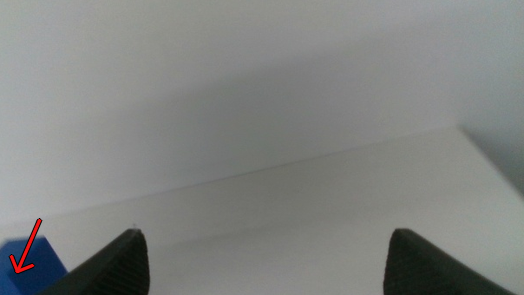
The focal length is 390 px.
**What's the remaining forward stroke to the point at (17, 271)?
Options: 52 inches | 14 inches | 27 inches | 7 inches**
7 inches

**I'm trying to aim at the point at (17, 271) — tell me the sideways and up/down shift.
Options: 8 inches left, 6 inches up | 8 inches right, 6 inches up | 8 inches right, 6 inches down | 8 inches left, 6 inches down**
8 inches left, 6 inches down

